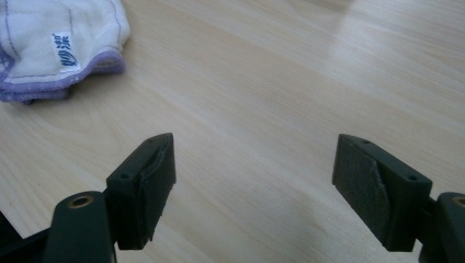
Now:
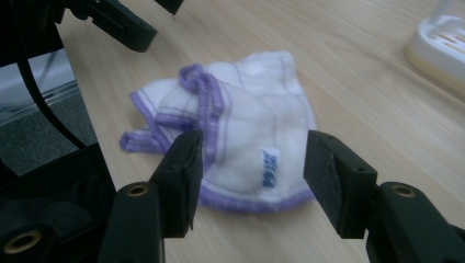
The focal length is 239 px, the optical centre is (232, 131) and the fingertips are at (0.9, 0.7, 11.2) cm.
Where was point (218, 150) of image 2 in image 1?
[3, 41]
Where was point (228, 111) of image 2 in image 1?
[5, 6]
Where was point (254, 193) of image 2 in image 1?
[57, 73]
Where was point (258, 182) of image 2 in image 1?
[57, 62]
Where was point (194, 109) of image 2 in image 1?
out of view
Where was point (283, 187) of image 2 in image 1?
[87, 63]
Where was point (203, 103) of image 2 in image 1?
out of view
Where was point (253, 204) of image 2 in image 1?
[58, 82]
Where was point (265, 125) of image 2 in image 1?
[57, 16]
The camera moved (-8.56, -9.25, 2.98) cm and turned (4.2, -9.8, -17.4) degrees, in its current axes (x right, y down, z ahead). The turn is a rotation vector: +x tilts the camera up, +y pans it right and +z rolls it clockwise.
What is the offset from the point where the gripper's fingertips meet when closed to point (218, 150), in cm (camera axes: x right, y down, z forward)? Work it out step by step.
Match in image 1: (3, 41)
Lens distortion: small
With the camera's turn undone = (3, 41) rotated by (-4.2, 9.8, 17.4) degrees = (103, 21)
Disparity in y = 21 - 150 = -129 px
Pixels from centre = 21 - 131 = -110 px
Depth = (focal length * move down - pixels from centre * move ahead) / disparity = (239 * (-9.25) - (-110) * 2.98) / (-129) = (-2210.75 - (-327.8)) / (-129) = -1882.95 / (-129) = 14.6 cm
Right of the camera = (x - centre x) * depth / focal length = (218 - 232) * 14.6 / 239 = -0.9 cm
Down from the camera = (y - centre y) * depth / focal length = (150 - 131) * 14.6 / 239 = 1.2 cm
From the fingertips = (right, down, depth) - fingertips = (-0.9, 1.2, 14.6) - (0.9, 0.7, 11.2) = (-1.8, 0.5, 3.4) cm
Between the fingers? no
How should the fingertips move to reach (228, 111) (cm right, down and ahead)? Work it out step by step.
Match in image 1: (5, 6)
Lens distortion: small
With the camera's turn undone = (5, 6) rotated by (-4.2, 9.8, 17.4) degrees = (115, -6)
Disparity in y = -6 - 111 = -117 px
Pixels from centre = -6 - 131 = -137 px
Depth = (focal length * move down - pixels from centre * move ahead) / disparity = (239 * (-9.25) - (-137) * 2.98) / (-117) = (-2210.75 - (-408.26)) / (-117) = -1802.49 / (-117) = 15.4 cm
Right of the camera = (x - centre x) * depth / focal length = (228 - 232) * 15.4 / 239 = -0.3 cm
Down from the camera = (y - centre y) * depth / focal length = (111 - 131) * 15.4 / 239 = -1.3 cm
From the fingertips = (right, down, depth) - fingertips = (-0.3, -1.3, 15.4) - (0.9, 0.7, 11.2) = (-1.2, -2.0, 4.2) cm
Between the fingers? no
